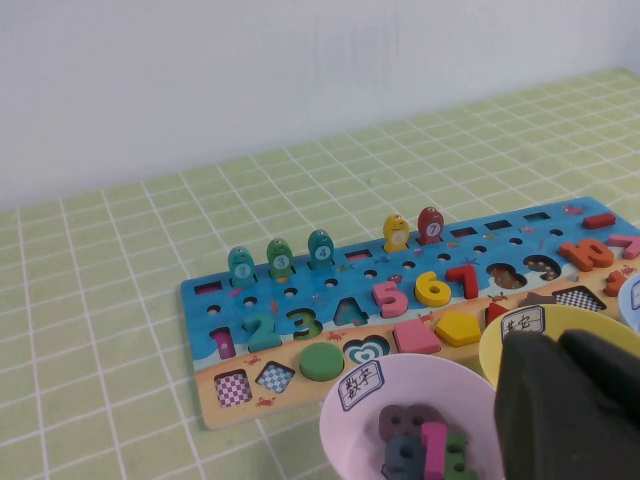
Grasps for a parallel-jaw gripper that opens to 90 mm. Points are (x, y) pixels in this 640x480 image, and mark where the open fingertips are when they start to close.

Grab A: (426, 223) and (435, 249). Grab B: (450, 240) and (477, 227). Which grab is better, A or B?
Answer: A

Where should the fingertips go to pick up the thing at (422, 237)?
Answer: [[408, 226], [441, 248]]

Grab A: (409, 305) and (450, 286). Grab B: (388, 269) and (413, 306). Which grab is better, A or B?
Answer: A

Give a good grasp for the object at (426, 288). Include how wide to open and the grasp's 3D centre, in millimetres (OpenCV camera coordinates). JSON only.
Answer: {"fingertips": [[413, 274], [448, 318]], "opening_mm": 67, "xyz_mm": [96, 43, 540]}

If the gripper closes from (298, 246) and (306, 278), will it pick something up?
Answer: No

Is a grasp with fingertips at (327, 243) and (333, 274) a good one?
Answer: Yes

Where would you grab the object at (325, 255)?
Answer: [[299, 267], [342, 253]]

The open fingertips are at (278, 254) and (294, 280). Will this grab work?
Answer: Yes

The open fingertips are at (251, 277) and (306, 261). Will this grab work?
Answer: No

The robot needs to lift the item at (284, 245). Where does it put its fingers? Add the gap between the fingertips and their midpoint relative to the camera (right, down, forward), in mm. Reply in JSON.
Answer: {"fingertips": [[262, 270], [300, 265]], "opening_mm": 36, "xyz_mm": [-38, 20, 577]}

